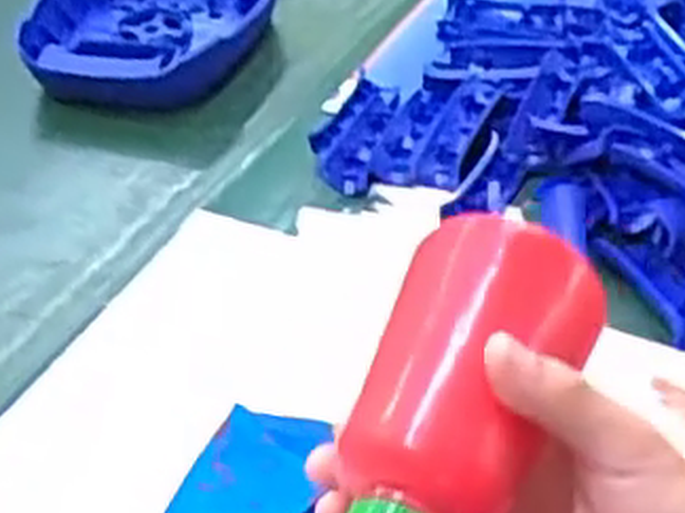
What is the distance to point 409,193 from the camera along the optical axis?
719 millimetres

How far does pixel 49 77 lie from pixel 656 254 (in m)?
0.42

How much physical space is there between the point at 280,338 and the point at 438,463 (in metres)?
0.34

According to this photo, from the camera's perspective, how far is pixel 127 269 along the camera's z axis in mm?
691

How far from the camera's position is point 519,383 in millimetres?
341

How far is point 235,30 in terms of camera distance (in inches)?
33.59

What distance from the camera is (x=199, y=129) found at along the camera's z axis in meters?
0.84

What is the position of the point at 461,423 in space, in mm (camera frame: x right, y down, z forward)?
(34, 48, 342)

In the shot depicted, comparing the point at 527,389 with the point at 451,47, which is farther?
the point at 451,47

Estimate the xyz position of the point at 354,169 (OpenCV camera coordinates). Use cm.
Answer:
(0.7, -5.2, 73.0)

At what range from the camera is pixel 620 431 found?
347 millimetres

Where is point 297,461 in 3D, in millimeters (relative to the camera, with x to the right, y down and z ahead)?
(-21, 93, 540)

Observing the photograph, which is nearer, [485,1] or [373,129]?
[373,129]

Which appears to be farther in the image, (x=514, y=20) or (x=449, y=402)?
(x=514, y=20)

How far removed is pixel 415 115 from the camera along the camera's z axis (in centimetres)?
75.7

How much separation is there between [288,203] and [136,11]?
0.884ft

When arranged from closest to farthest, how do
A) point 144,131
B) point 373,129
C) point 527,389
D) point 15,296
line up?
1. point 527,389
2. point 15,296
3. point 373,129
4. point 144,131

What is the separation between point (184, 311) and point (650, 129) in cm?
27.3

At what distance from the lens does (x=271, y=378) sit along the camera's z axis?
0.66m

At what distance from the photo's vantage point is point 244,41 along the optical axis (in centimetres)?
84.7

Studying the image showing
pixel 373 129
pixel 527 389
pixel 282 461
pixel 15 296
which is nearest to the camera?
pixel 527 389

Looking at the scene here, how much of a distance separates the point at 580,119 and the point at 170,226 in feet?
0.83

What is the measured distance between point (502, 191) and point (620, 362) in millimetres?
148
